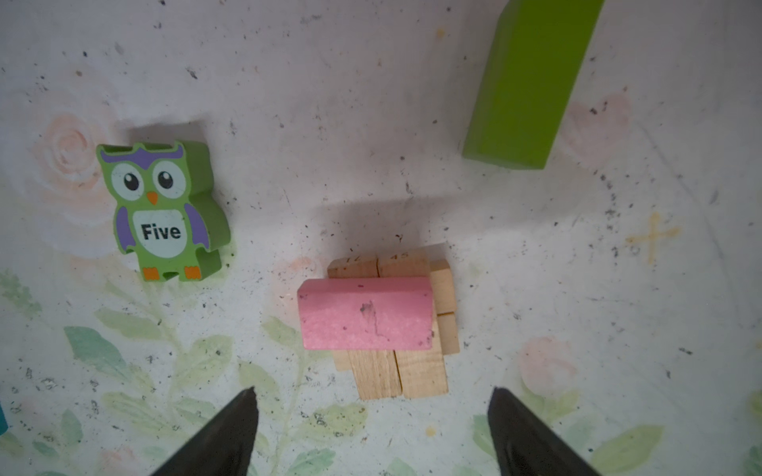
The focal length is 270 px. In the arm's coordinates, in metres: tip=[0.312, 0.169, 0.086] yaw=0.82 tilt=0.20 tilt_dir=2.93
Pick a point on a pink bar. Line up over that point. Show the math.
Pink bar: at (365, 313)
Where the gripper would land: (377, 349)
Error right in the picture ≈ -0.004 m
Error up in the picture ≈ 0.016 m
Picture right, in the arm's axes = (cos(yaw), sin(yaw)) = (cos(0.82), sin(0.82)) = (0.682, 0.731)
Picture up, in the arm's axes = (-sin(yaw), cos(yaw)) = (-0.731, 0.682)
Move = error right * picture right + error up * picture up = -0.004 * (0.682, 0.731) + 0.016 * (-0.731, 0.682) = (-0.014, 0.008) m
New position = tip + move = (0.312, 0.169) + (-0.014, 0.008) = (0.298, 0.177) m
Length of the move = sqrt((-0.014)^2 + 0.008^2) = 0.016 m
Lined up already (within 0.02 m)? 0.016 < 0.02, so yes
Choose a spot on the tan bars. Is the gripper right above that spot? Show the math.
Tan bars: at (379, 375)
Where the gripper would land: (377, 349)
Error right in the picture ≈ 0.001 m
Error up in the picture ≈ -0.025 m
Picture right, in the arm's axes = (cos(yaw), sin(yaw)) = (cos(0.82), sin(0.82)) = (0.682, 0.731)
Picture up, in the arm's axes = (-sin(yaw), cos(yaw)) = (-0.731, 0.682)
Move = error right * picture right + error up * picture up = 0.001 * (0.682, 0.731) + (-0.025) * (-0.731, 0.682) = (0.019, -0.016) m
New position = tip + move = (0.312, 0.169) + (0.019, -0.016) = (0.331, 0.153) m
Length of the move = sqrt(0.019^2 + (-0.016)^2) = 0.025 m
Lined up (within 0.02 m)? 0.025 >= 0.02, so no
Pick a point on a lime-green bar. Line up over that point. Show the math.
Lime-green bar: at (524, 90)
Where the gripper would land: (377, 349)
Error right in the picture ≈ 0.057 m
Error up in the picture ≈ 0.102 m
Picture right, in the arm's axes = (cos(yaw), sin(yaw)) = (cos(0.82), sin(0.82)) = (0.682, 0.731)
Picture up, in the arm's axes = (-sin(yaw), cos(yaw)) = (-0.731, 0.682)
Move = error right * picture right + error up * picture up = 0.057 * (0.682, 0.731) + 0.102 * (-0.731, 0.682) = (-0.036, 0.111) m
New position = tip + move = (0.312, 0.169) + (-0.036, 0.111) = (0.276, 0.280) m
Length of the move = sqrt((-0.036)^2 + 0.111^2) = 0.117 m
Lined up already (within 0.02 m)? 0.117 >= 0.02, so no
